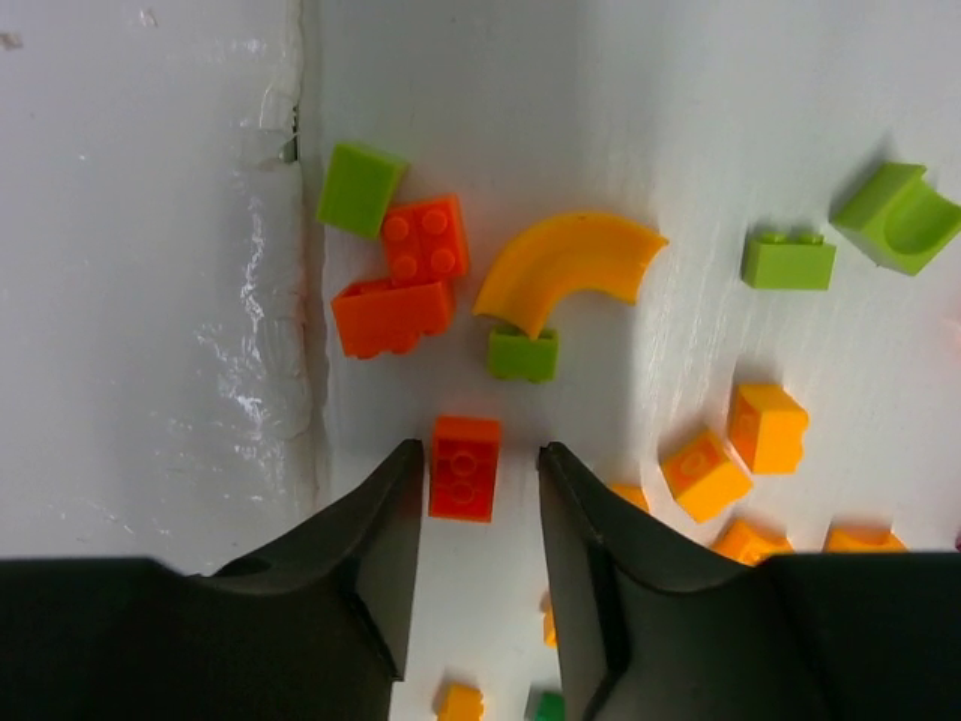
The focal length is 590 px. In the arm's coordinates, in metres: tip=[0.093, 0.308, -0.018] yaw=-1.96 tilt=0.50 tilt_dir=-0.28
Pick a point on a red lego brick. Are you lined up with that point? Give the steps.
Red lego brick: at (466, 442)
Where the gripper would land: (480, 453)
Offset right in the image ~ -0.003 m
Offset up in the image ~ 0.007 m
Image right, in the arm's axes = (cos(yaw), sin(yaw)) = (cos(-1.96), sin(-1.96)) = (-0.379, -0.925)
Image up, in the arm's axes = (-sin(yaw), cos(yaw)) = (0.925, -0.379)
Move = offset right * image right + offset up * image up = -0.003 * (-0.379, -0.925) + 0.007 * (0.925, -0.379) = (0.008, 0.000) m
Target = tip + move = (0.093, 0.308) + (0.008, 0.000) = (0.101, 0.308) m
Distance to move = sqrt(0.008**2 + 0.000**2) = 0.008 m
Lined up (within 0.02 m)? 0.008 < 0.02, so yes
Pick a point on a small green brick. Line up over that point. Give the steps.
Small green brick: at (362, 181)
Where the gripper would land: (480, 453)
Offset right in the image ~ -0.022 m
Offset up in the image ~ 0.067 m
Image right, in the arm's axes = (cos(yaw), sin(yaw)) = (cos(-1.96), sin(-1.96)) = (-0.379, -0.925)
Image up, in the arm's axes = (-sin(yaw), cos(yaw)) = (0.925, -0.379)
Move = offset right * image right + offset up * image up = -0.022 * (-0.379, -0.925) + 0.067 * (0.925, -0.379) = (0.070, -0.005) m
Target = tip + move = (0.093, 0.308) + (0.070, -0.005) = (0.163, 0.303) m
Distance to move = sqrt(0.070**2 + (-0.005)**2) = 0.070 m
Already lined up (within 0.02 m)? 0.070 >= 0.02, so no
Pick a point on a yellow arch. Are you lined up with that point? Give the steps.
Yellow arch: at (575, 251)
Where the gripper would land: (480, 453)
Offset right in the image ~ 0.021 m
Offset up in the image ~ 0.052 m
Image right, in the arm's axes = (cos(yaw), sin(yaw)) = (cos(-1.96), sin(-1.96)) = (-0.379, -0.925)
Image up, in the arm's axes = (-sin(yaw), cos(yaw)) = (0.925, -0.379)
Move = offset right * image right + offset up * image up = 0.021 * (-0.379, -0.925) + 0.052 * (0.925, -0.379) = (0.040, -0.039) m
Target = tip + move = (0.093, 0.308) + (0.040, -0.039) = (0.133, 0.269) m
Distance to move = sqrt(0.040**2 + (-0.039)**2) = 0.056 m
Lined up (within 0.02 m)? 0.056 >= 0.02, so no
